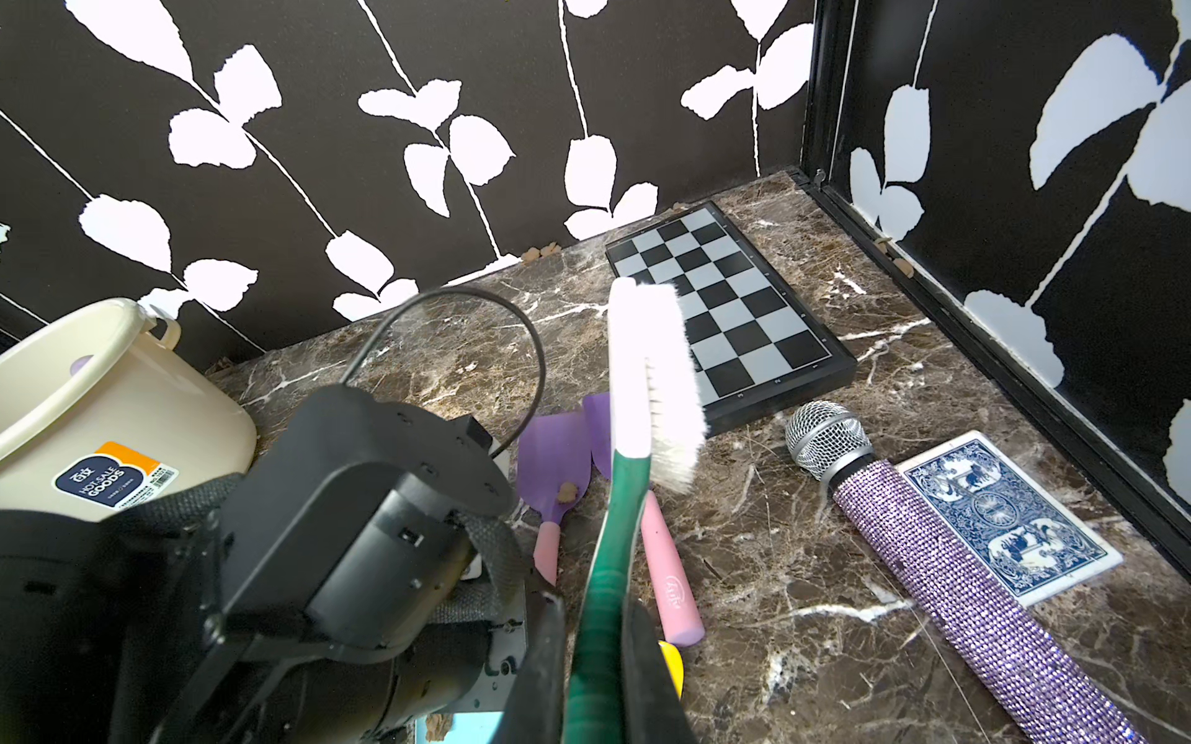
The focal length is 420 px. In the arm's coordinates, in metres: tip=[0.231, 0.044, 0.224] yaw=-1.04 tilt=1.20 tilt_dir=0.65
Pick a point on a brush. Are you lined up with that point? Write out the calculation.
Brush: at (621, 463)
Spot straight below the gripper: (592, 620)
Error right in the image ~ 0.009 m
Error up in the image ~ 0.035 m
Image right, in the arm's axes = (cos(yaw), sin(yaw)) = (cos(-1.04), sin(-1.04)) = (0.506, -0.862)
Image up, in the arm's axes = (-sin(yaw), cos(yaw)) = (0.862, 0.506)
Move = error right * image right + error up * image up = 0.009 * (0.506, -0.862) + 0.035 * (0.862, 0.506) = (0.035, 0.010) m
Goal = tip + move = (0.231, 0.044) + (0.035, 0.010) = (0.266, 0.054) m
Distance to move = sqrt(0.035**2 + 0.010**2) = 0.036 m
Lined up (within 0.02 m)? 0.036 >= 0.02, so no
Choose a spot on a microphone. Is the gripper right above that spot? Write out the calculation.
Microphone: at (934, 535)
Spot straight below the gripper: (592, 620)
Error right in the image ~ 0.150 m
Error up in the image ~ 0.074 m
Image right, in the arm's axes = (cos(yaw), sin(yaw)) = (cos(-1.04), sin(-1.04)) = (0.506, -0.862)
Image up, in the arm's axes = (-sin(yaw), cos(yaw)) = (0.862, 0.506)
Move = error right * image right + error up * image up = 0.150 * (0.506, -0.862) + 0.074 * (0.862, 0.506) = (0.140, -0.092) m
Goal = tip + move = (0.231, 0.044) + (0.140, -0.092) = (0.371, -0.048) m
Distance to move = sqrt(0.140**2 + (-0.092)**2) = 0.168 m
Lined up (within 0.02 m)? 0.168 >= 0.02, so no
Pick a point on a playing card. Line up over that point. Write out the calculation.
Playing card: at (1004, 515)
Spot straight below the gripper: (592, 620)
Error right in the image ~ 0.202 m
Error up in the image ~ 0.090 m
Image right, in the arm's axes = (cos(yaw), sin(yaw)) = (cos(-1.04), sin(-1.04)) = (0.506, -0.862)
Image up, in the arm's axes = (-sin(yaw), cos(yaw)) = (0.862, 0.506)
Move = error right * image right + error up * image up = 0.202 * (0.506, -0.862) + 0.090 * (0.862, 0.506) = (0.180, -0.129) m
Goal = tip + move = (0.231, 0.044) + (0.180, -0.129) = (0.411, -0.085) m
Distance to move = sqrt(0.180**2 + (-0.129)**2) = 0.221 m
Lined up before the move (within 0.02 m)? 0.221 >= 0.02, so no
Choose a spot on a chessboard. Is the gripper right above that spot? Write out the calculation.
Chessboard: at (728, 302)
Spot straight below the gripper: (592, 620)
Error right in the image ~ 0.081 m
Error up in the image ~ 0.302 m
Image right, in the arm's axes = (cos(yaw), sin(yaw)) = (cos(-1.04), sin(-1.04)) = (0.506, -0.862)
Image up, in the arm's axes = (-sin(yaw), cos(yaw)) = (0.862, 0.506)
Move = error right * image right + error up * image up = 0.081 * (0.506, -0.862) + 0.302 * (0.862, 0.506) = (0.301, 0.083) m
Goal = tip + move = (0.231, 0.044) + (0.301, 0.083) = (0.532, 0.127) m
Distance to move = sqrt(0.301**2 + 0.083**2) = 0.312 m
Lined up (within 0.02 m)? 0.312 >= 0.02, so no
